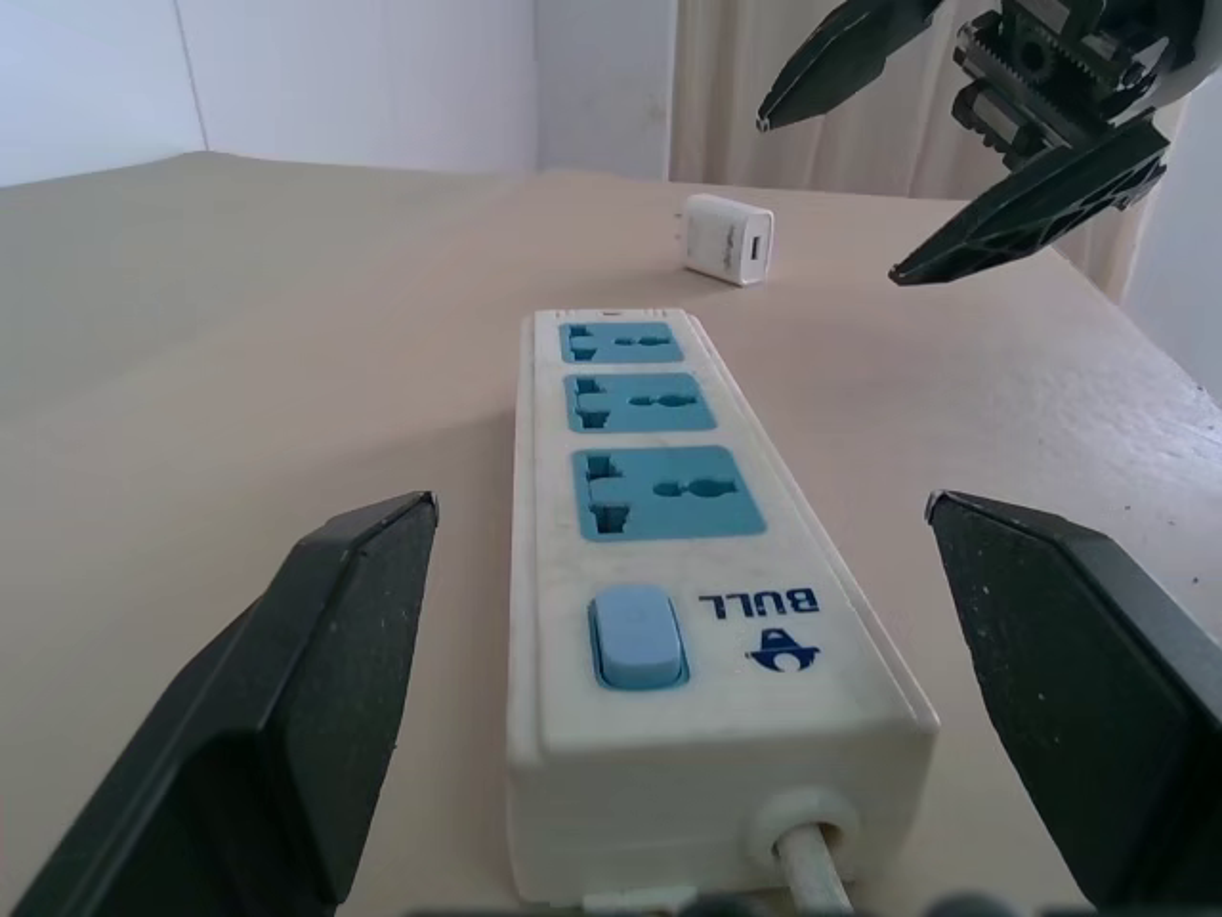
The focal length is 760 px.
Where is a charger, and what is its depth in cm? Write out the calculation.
Position in the image: (726, 241)
Endpoints: (685, 231), (771, 250)
Span in pixels = √((771 − 685)² + (250 − 231)²) = 88 px
Physical span ≈ 4.6 cm
Distance from the camera = focal length × physical span ÷ span in pixels = 760 × 4.6 ÷ 88 = 39.7 cm
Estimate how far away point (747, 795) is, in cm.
9.7
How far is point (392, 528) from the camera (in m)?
0.088
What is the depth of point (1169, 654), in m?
0.063
